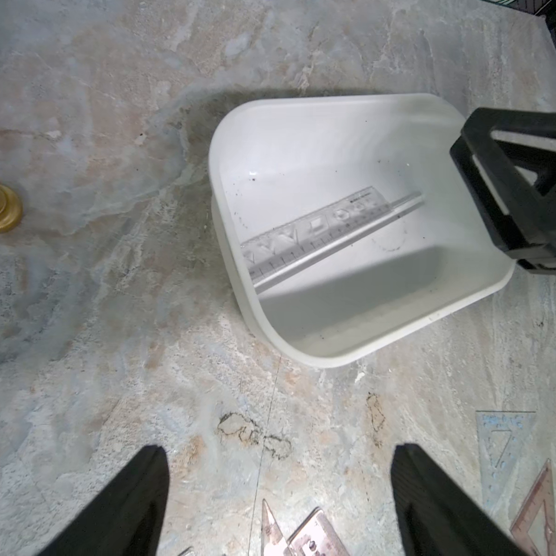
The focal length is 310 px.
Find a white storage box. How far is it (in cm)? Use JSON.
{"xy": [297, 153], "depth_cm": 26.2}
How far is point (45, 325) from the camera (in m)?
0.187
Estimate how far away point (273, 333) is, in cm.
17.0
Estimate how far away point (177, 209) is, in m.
0.231
